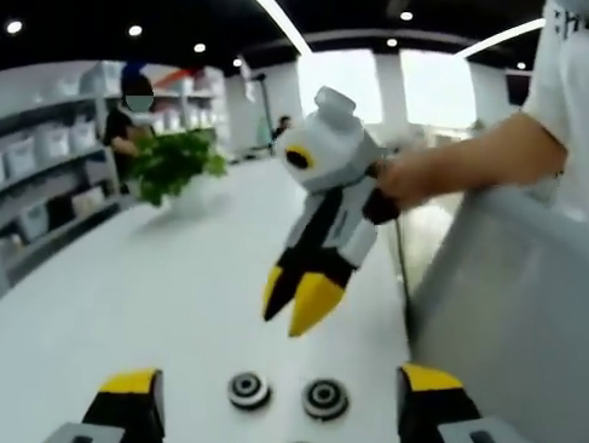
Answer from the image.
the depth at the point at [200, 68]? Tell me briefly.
Depth: 3.72 m.

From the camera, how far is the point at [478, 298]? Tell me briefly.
Somewhere near 0.21 m.

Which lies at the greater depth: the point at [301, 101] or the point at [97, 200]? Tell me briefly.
I'd go with the point at [301, 101].

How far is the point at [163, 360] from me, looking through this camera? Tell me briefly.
Depth: 0.26 m.

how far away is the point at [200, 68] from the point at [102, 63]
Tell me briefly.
I'd say 2.41 m.

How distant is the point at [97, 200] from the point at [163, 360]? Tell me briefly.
Estimated: 2.45 m.

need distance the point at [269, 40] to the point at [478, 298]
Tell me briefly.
Roughly 5.01 m in a straight line.

